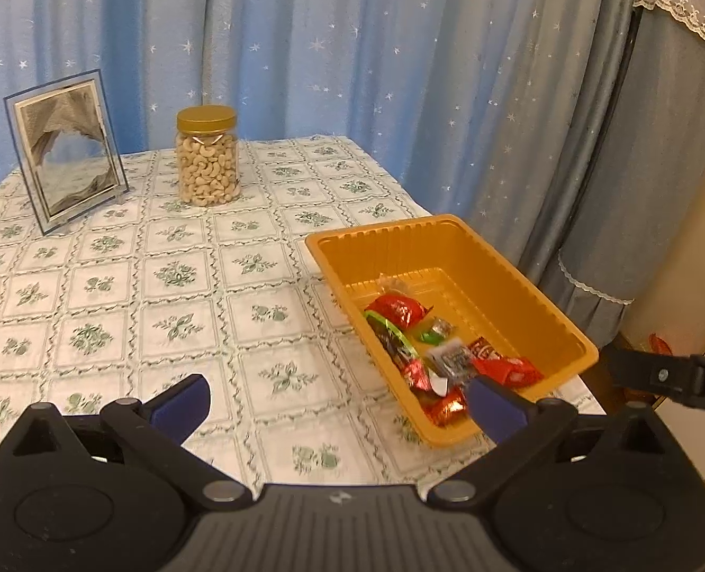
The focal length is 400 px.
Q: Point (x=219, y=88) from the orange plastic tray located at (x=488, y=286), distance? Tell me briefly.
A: Close to 665 millimetres.
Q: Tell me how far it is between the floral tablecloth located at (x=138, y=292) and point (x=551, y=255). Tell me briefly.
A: About 1390 millimetres.
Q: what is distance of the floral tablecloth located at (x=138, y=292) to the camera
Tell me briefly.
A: Around 409 millimetres.
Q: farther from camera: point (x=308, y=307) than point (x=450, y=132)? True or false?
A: false
